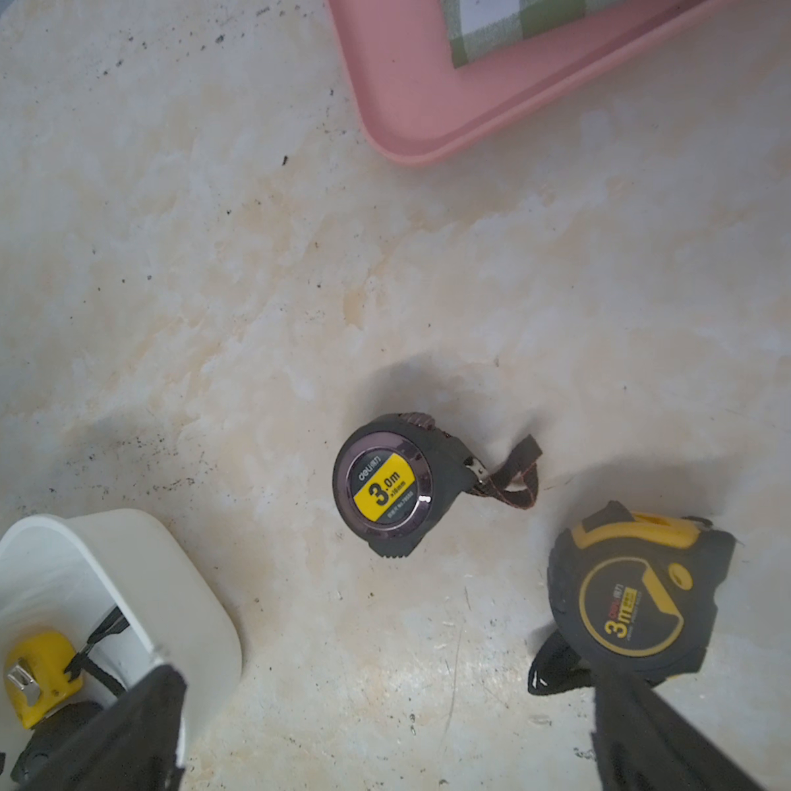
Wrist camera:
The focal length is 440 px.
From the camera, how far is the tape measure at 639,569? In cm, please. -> 17.5 centimeters
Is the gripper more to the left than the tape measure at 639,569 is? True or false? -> true
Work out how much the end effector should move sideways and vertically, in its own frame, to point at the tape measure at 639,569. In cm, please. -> right by 9.7 centimeters, down by 4.0 centimeters
